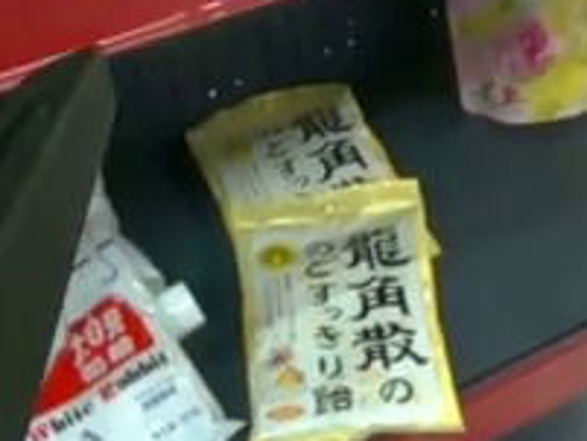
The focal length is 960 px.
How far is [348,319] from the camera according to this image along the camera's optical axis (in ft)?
2.03

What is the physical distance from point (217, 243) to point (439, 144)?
18.4 centimetres

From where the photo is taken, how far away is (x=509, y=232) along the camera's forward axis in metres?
0.68

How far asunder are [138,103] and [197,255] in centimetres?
12.3

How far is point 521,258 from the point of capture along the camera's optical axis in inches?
26.06

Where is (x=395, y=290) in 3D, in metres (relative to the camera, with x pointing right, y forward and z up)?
(0.067, 0.626, -0.045)

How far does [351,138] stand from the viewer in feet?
2.35

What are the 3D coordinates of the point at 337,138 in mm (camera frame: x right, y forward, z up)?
(34, 717, 61)

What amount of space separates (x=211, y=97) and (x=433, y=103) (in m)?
0.17

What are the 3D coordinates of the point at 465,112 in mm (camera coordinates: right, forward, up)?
(137, 746, 85)

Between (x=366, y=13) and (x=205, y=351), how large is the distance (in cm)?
28.7

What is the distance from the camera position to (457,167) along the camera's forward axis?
0.71 m

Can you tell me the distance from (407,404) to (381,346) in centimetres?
4.1

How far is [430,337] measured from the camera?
60.6 centimetres

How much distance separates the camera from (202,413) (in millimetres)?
596

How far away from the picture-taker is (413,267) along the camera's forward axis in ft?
2.09

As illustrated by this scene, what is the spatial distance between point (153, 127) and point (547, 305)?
320mm

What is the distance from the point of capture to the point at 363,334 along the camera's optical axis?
1.996 ft
